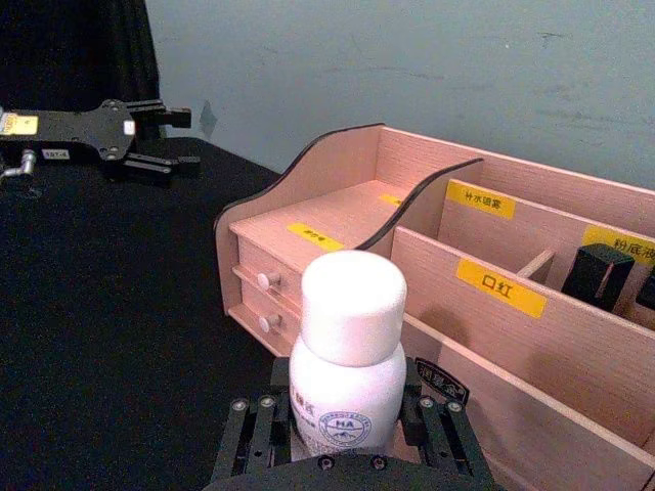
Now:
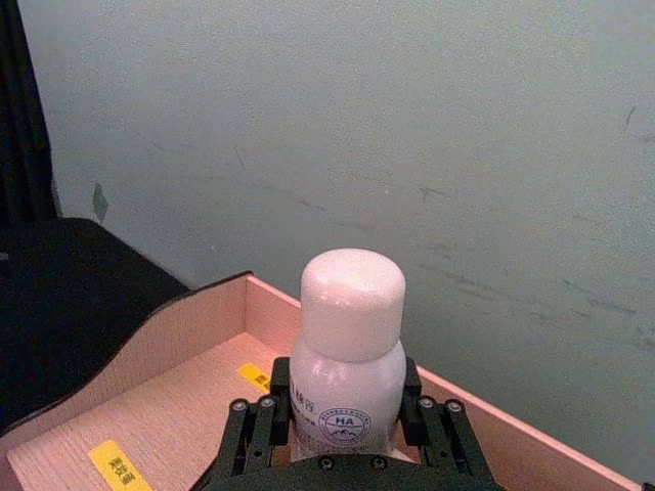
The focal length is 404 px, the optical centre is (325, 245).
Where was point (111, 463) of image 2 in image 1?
[305, 232]
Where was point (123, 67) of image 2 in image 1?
out of view
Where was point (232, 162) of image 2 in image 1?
[350, 49]
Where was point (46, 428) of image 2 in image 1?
[250, 213]
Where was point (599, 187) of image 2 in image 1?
out of view
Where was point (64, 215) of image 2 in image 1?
[170, 139]
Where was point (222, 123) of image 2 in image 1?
[341, 13]
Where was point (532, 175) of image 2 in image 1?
out of view
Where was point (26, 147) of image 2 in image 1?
[140, 74]
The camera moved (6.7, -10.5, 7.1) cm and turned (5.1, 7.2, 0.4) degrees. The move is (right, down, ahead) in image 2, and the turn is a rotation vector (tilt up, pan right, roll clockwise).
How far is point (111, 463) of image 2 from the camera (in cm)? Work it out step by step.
Same point in image 1: (305, 232)
Lens distortion: small
Without the rotation = (305, 232) rotated by (-5.1, -7.2, -0.4) degrees = (253, 268)
Parallax in y = 268 − 463 = -195 px
Pixels from centre = 268 − 245 = 23 px
Depth = (focal length × move down − pixels from centre × move ahead) / parallax = (404 × (-10.5) − 23 × 7.1) / (-195) = (-4242 − 163.3) / (-195) = -4405.3 / (-195) = 22.6 cm
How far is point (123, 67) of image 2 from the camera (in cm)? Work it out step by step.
Same point in image 1: out of view, so can't triangulate
Depth ≈ 54.6 cm
